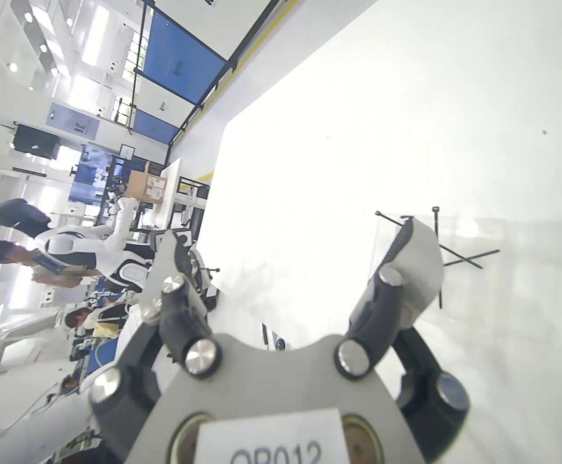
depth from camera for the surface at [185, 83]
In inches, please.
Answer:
133.2 in.
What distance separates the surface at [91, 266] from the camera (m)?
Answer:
1.473 m.
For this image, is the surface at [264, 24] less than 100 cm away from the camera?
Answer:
No.
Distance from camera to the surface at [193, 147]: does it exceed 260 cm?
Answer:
Yes.
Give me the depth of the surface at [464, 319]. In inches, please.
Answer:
6.9 in.
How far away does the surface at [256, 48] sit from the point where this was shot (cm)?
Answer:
240.0 cm.
